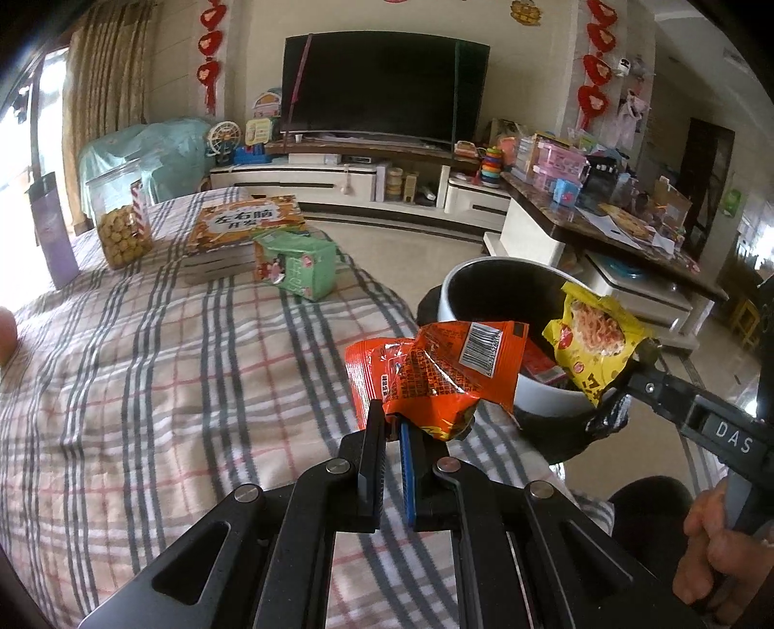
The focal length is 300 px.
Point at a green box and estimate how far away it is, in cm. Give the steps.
Pixel: (295, 264)
Opposite edges: (287, 290), (301, 235)
Span in pixels = sqrt((301 - 287)**2 + (290 - 235)**2) = 57 px
True span ~ 5.4 cm
Distance = focal length * true span / span in pixels = 300 * 5.4 / 57 = 28.4 cm
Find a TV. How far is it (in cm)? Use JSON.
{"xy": [382, 87], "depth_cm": 126.8}
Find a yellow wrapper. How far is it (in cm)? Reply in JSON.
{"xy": [594, 339], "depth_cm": 12.4}
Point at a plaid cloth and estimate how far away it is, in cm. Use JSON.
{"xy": [170, 362], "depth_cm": 19.6}
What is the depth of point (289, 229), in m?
0.341
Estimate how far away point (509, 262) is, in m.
0.325
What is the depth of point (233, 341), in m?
0.220
